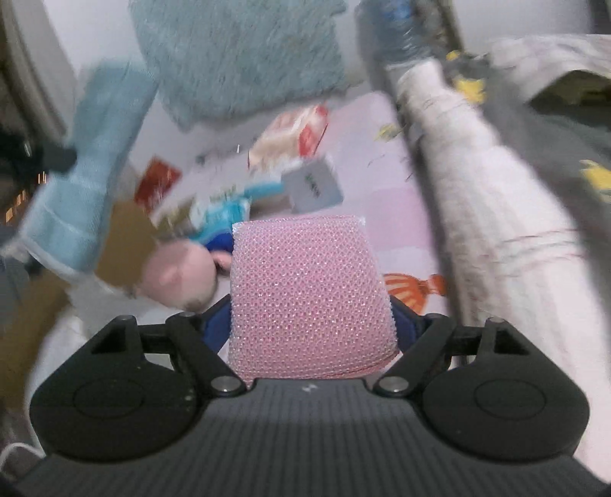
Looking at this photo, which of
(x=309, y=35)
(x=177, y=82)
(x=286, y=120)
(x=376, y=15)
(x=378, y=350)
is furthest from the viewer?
(x=177, y=82)

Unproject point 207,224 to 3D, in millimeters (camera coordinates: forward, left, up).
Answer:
(319, 124, 7)

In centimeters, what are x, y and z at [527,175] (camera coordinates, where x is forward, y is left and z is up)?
(17.0, -16.4, 4.3)

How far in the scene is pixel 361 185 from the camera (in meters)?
0.330

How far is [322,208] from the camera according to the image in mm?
331

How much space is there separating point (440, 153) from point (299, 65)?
1519mm

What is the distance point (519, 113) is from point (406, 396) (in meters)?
0.271

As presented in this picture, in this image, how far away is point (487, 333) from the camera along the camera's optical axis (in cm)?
7.5

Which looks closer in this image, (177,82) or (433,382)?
(433,382)

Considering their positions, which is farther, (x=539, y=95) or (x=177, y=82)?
(x=177, y=82)

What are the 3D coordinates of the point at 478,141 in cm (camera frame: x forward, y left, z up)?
(19.6, -13.4, 7.3)

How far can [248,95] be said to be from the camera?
5.250 ft

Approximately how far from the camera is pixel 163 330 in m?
0.078

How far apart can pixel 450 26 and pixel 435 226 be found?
1.416m

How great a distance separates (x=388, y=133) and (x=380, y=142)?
26mm

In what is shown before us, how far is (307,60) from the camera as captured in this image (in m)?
1.422

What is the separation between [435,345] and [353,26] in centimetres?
166.5

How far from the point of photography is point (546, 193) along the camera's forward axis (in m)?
0.153

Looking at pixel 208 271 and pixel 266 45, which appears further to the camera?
pixel 266 45

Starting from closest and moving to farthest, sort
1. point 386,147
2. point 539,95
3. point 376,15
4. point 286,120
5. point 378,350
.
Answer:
1. point 378,350
2. point 539,95
3. point 386,147
4. point 286,120
5. point 376,15

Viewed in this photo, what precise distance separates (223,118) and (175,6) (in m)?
0.893

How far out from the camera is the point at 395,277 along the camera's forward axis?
0.725 ft

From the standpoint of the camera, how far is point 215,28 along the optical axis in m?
1.314
